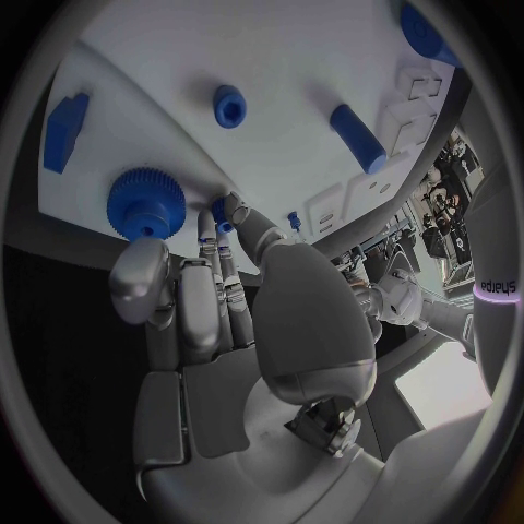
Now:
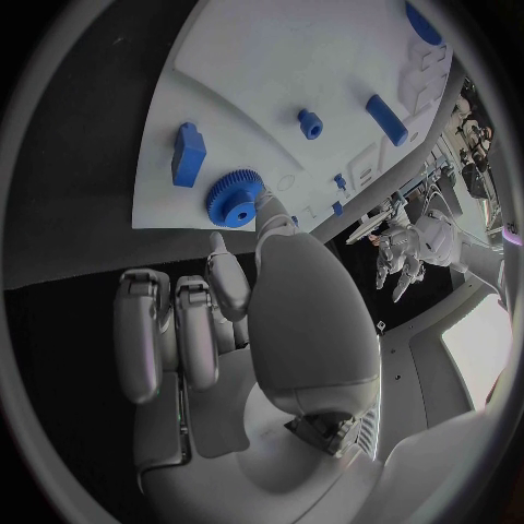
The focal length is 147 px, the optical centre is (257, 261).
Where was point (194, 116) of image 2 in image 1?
[90, 84]
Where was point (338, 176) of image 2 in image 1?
[293, 214]
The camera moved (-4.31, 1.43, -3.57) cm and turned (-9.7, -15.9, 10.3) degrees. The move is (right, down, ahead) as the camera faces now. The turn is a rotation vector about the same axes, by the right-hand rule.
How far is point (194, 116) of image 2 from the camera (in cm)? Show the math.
Same point in image 1: (90, 84)
Lens distortion: too large to triangulate
Depth ≈ 6.6 cm
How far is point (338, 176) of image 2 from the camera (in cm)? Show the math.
Same point in image 1: (293, 214)
Lens distortion: too large to triangulate
Depth ≈ 18.6 cm
